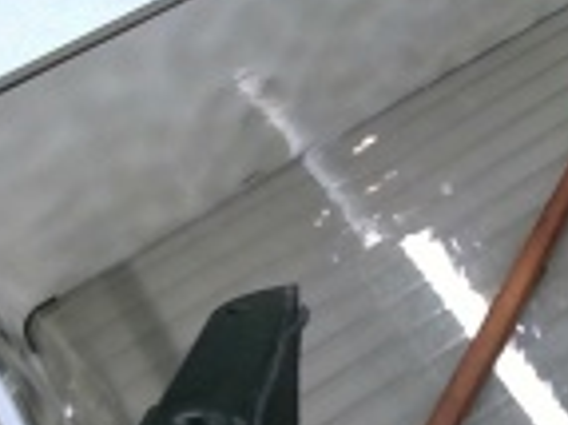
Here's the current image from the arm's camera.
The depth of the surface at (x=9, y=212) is 23 cm.
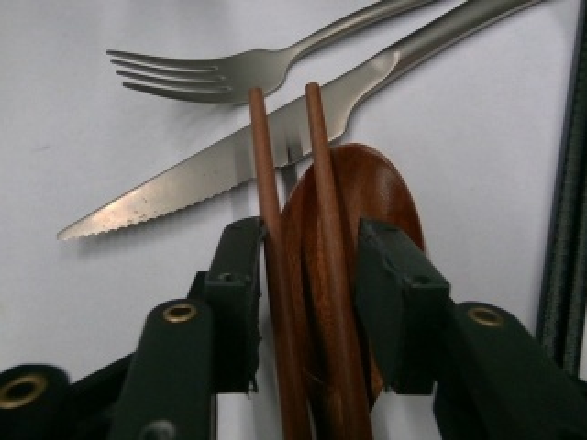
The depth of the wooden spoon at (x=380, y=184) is 10 cm.
